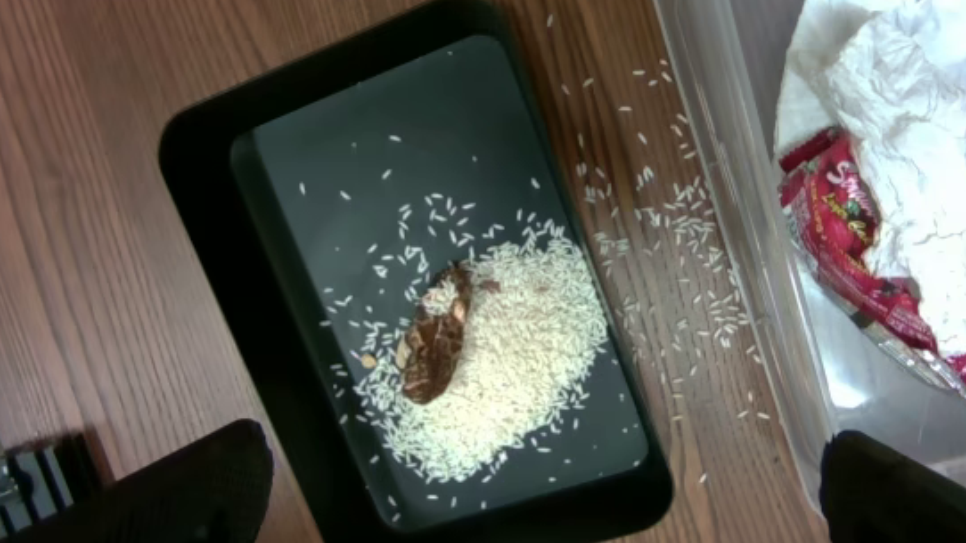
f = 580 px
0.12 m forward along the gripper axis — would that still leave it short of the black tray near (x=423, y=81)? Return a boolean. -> True
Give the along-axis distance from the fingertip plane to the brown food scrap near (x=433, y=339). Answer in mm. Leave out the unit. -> 173
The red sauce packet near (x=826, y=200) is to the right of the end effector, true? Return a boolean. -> True
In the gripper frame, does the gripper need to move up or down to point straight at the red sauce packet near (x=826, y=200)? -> down
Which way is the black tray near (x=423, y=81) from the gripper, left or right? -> left
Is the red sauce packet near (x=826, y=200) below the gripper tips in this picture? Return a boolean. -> False
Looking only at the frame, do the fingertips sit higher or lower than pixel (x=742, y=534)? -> Higher
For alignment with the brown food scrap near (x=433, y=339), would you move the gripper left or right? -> left
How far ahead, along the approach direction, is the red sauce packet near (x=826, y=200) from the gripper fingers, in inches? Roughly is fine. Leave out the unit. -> 7
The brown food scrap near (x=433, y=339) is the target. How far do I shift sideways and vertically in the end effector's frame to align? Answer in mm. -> left 59, then down 98
